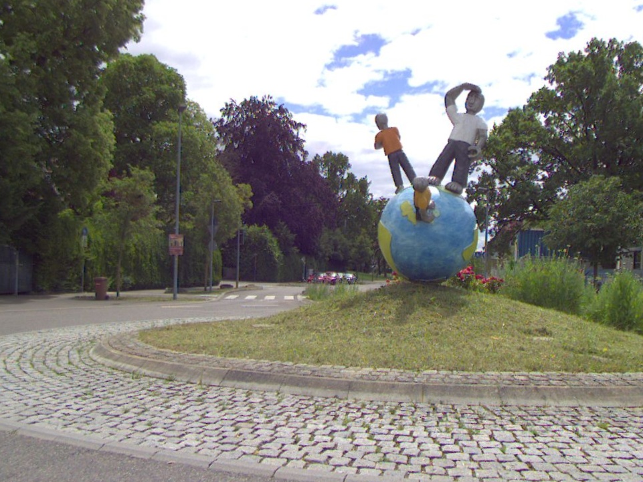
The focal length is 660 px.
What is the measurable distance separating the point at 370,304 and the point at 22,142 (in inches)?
789

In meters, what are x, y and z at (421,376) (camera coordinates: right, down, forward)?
(1.05, 1.38, 6.94)

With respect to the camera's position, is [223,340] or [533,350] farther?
[223,340]

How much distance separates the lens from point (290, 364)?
7.58 m

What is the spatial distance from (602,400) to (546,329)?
130 inches

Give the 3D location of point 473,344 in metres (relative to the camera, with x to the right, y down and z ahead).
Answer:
(1.93, 1.27, 8.44)

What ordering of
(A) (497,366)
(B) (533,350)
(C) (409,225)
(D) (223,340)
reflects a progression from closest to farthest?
(A) (497,366)
(B) (533,350)
(D) (223,340)
(C) (409,225)

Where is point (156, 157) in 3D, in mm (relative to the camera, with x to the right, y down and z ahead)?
(-11040, -5346, 43732)

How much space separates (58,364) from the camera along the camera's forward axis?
8.86m

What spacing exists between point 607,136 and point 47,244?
115ft

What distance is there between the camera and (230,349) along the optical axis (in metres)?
8.55

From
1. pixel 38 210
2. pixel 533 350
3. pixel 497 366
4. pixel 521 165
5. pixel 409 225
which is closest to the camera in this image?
pixel 497 366

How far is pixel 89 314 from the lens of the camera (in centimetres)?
1792

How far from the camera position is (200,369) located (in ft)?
25.1

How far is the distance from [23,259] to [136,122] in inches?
729

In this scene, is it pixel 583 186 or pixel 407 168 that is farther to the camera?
pixel 583 186

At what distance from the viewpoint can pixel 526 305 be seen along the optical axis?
1112 cm

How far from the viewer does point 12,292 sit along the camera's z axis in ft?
87.4

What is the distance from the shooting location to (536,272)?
13.5m

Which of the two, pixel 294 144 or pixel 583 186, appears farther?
pixel 294 144

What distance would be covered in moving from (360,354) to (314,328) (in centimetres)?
199

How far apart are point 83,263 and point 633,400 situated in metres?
30.6

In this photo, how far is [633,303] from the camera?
41.3 feet
